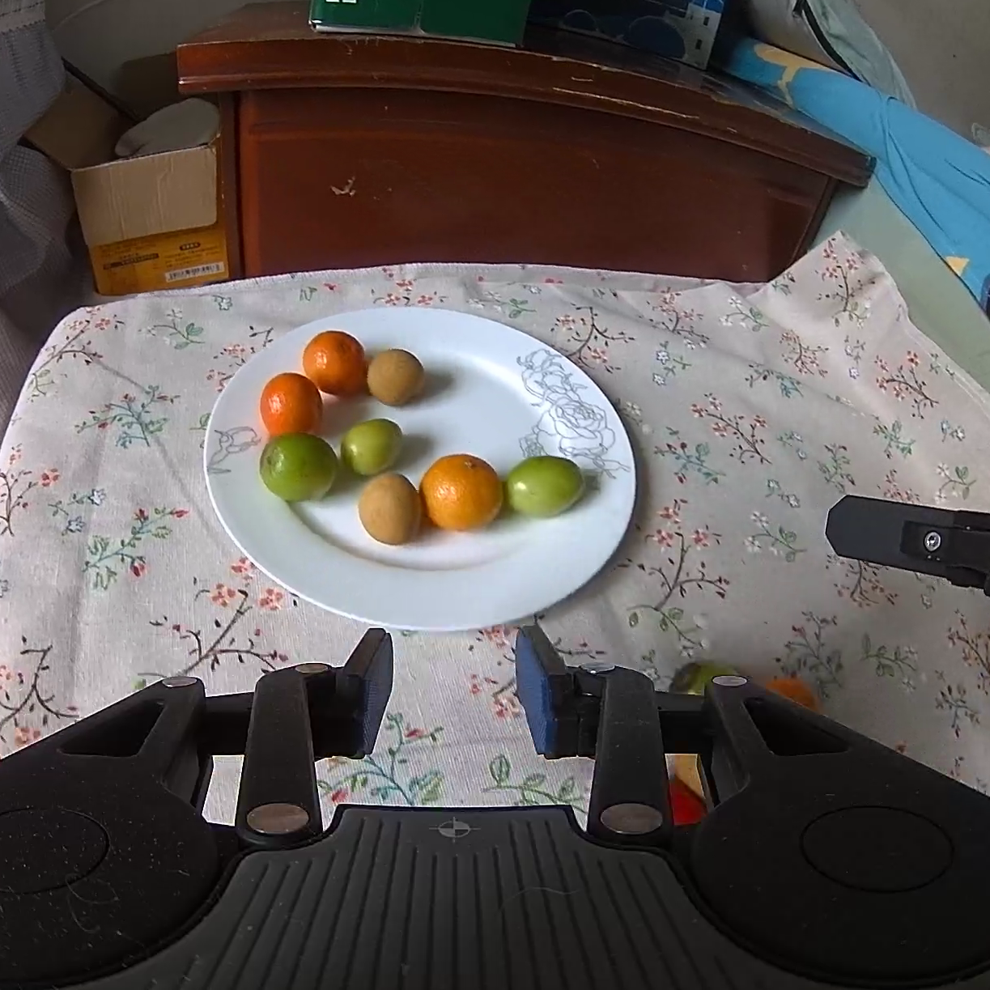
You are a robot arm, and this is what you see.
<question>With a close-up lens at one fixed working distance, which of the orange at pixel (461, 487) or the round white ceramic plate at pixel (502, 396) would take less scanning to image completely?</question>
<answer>the orange</answer>
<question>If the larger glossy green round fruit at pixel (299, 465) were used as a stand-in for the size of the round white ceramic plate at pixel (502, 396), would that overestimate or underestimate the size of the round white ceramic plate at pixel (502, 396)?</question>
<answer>underestimate</answer>
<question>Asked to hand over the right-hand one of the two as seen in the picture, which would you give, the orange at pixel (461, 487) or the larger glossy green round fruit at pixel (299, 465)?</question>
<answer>the orange</answer>
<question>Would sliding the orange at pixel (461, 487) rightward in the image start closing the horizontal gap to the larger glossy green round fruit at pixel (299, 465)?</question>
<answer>no</answer>
